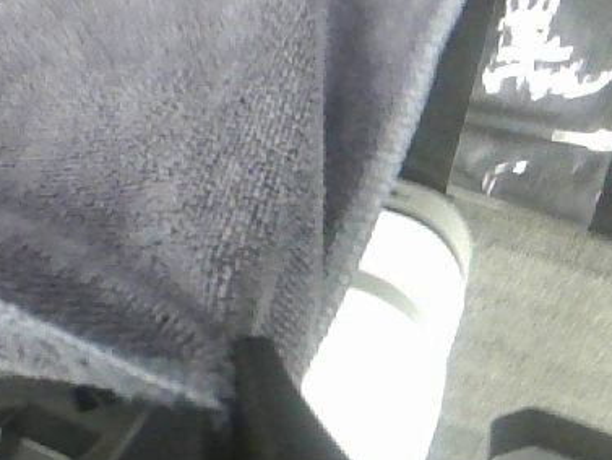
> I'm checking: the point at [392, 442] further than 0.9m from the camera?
No.
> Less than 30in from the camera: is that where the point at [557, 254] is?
No.
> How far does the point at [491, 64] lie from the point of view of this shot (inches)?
About 10.2in.
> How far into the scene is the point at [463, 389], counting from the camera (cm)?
About 114.0cm.
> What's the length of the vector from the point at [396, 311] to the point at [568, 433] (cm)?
About 25.4cm.
